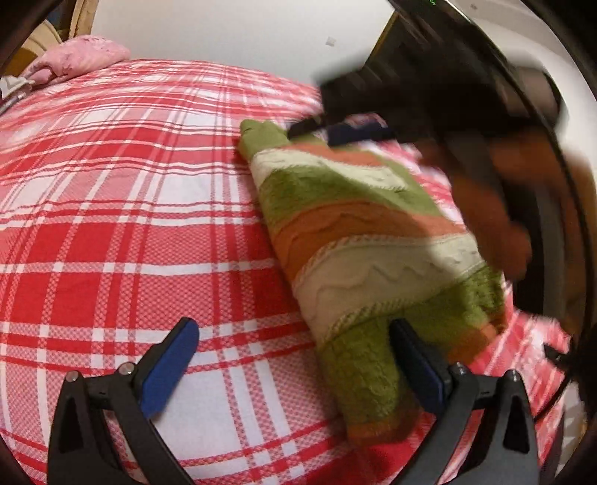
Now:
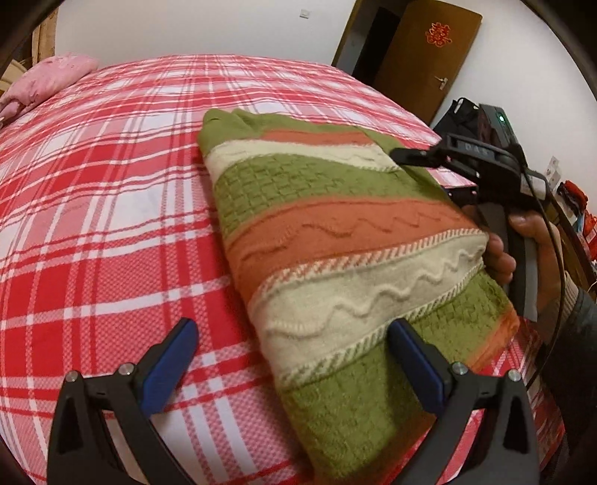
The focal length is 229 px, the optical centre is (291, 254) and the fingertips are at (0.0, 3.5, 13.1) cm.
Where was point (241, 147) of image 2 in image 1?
[281, 157]
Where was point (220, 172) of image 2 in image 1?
[265, 175]
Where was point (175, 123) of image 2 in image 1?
[216, 125]
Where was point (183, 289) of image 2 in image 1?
[231, 264]
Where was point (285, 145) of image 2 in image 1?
[316, 160]
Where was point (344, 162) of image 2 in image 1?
[360, 180]
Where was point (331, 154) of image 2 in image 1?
[350, 172]
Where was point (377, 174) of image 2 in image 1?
[386, 191]
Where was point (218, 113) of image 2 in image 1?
[255, 124]
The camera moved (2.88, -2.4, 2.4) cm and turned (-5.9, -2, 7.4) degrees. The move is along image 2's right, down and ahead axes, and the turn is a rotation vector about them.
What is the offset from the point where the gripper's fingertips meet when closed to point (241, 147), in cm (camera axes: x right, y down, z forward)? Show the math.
In image 1: (281, 157)
Lens distortion: too large to triangulate
Estimated depth: about 15.4 cm
Right of the camera: about -3.7 cm
Down from the camera: about -7.9 cm
From the fingertips = (right, down, depth) - fingertips = (-3.7, -7.9, 15.4) - (0.0, 3.5, 13.1) = (-3.7, -11.4, 2.3) cm
If I closed now, would that point be between the fingertips? no
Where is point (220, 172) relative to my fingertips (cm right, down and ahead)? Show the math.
In image 1: (265, 175)
Lens distortion: too large to triangulate
Estimated depth: about 14.2 cm
Right of the camera: about -4.8 cm
Down from the camera: about -5.6 cm
From the fingertips = (right, down, depth) - fingertips = (-4.8, -5.6, 14.2) - (0.0, 3.5, 13.1) = (-4.8, -9.1, 1.1) cm
If I closed now, would that point be between the fingertips? no
